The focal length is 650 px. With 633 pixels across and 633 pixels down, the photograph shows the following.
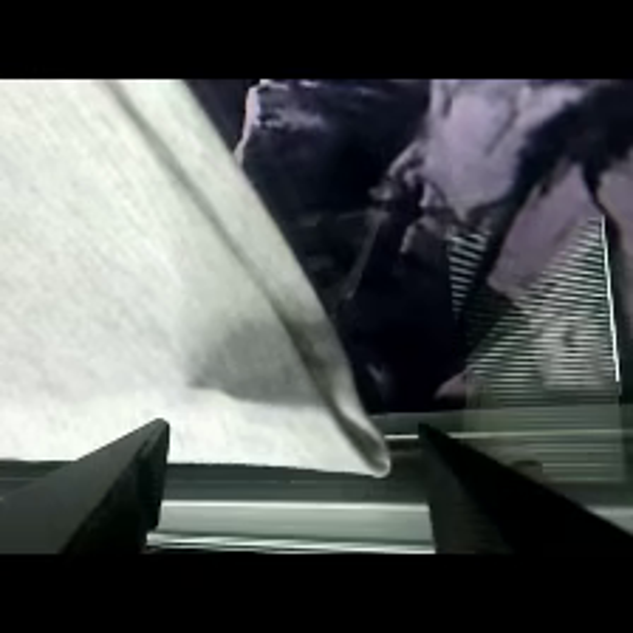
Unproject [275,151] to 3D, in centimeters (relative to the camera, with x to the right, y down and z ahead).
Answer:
(0.0, -4.0, 13.0)

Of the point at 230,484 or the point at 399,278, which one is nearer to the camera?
the point at 399,278

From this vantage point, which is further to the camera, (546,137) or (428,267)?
(428,267)

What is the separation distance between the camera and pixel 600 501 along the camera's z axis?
0.20 meters

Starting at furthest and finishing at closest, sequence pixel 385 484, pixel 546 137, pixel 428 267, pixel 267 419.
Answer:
pixel 385 484 → pixel 267 419 → pixel 428 267 → pixel 546 137

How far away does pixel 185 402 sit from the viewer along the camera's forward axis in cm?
18.0

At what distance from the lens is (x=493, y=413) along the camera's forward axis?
18.1 centimetres

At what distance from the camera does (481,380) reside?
17.0 centimetres

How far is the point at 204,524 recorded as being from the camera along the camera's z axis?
26.7 cm

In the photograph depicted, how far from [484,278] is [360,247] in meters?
0.03

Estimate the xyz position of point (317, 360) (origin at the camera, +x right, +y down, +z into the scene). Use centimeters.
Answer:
(1.0, 0.2, 15.4)

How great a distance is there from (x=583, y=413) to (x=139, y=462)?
0.12 m

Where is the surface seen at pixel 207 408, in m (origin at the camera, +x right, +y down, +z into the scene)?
(-0.019, 0.016, 0.180)

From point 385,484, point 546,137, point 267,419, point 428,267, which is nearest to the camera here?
point 546,137

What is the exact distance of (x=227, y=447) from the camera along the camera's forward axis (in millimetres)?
190

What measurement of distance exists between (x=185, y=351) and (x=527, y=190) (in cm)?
8.5

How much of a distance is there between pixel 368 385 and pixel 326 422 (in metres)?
0.02

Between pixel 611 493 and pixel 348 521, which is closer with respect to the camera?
pixel 611 493

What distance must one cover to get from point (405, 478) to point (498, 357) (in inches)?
2.67

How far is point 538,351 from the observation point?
0.518 feet

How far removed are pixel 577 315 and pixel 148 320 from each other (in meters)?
0.10

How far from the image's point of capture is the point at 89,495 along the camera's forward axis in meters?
0.12

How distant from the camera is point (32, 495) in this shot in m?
0.12
